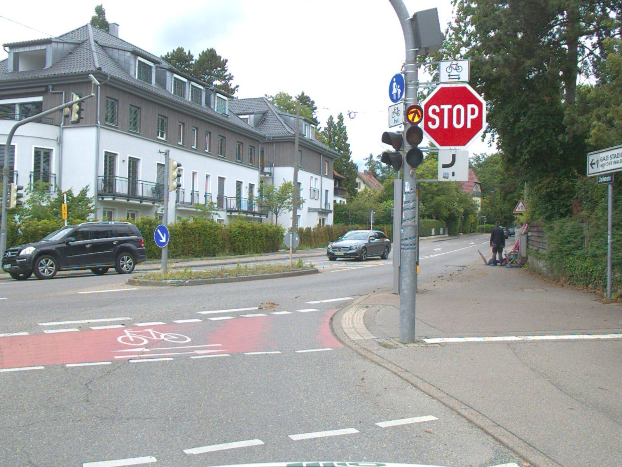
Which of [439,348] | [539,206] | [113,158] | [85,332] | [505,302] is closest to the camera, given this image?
[439,348]

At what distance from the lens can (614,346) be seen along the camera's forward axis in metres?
8.60

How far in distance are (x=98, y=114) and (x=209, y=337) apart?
2908 cm

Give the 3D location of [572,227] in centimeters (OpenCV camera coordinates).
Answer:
(705, -16, 1700)

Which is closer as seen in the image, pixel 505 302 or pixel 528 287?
pixel 505 302

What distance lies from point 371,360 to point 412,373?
2.85 feet

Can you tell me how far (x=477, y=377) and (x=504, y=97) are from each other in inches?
591

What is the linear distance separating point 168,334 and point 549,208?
14176 mm

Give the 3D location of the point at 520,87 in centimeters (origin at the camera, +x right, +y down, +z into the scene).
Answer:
(697, -462, 2092)

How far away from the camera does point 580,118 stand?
15668 mm

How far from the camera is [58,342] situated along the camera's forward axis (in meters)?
8.49

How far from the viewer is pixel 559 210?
1918 centimetres

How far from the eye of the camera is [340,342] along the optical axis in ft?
29.9

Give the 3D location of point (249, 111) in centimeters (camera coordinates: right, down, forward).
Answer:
(-644, -1213, 6536)

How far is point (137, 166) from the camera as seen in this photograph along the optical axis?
3873 centimetres

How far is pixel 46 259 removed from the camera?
20.6 m

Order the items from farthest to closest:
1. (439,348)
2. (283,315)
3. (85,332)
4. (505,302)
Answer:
(505,302), (283,315), (85,332), (439,348)

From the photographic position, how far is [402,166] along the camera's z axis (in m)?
8.90

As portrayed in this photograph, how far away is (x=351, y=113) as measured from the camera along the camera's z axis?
1540 inches

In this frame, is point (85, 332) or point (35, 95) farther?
point (35, 95)

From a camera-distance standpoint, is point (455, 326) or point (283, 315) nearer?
point (455, 326)

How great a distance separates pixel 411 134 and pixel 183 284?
9701 millimetres

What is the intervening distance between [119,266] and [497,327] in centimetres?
1605
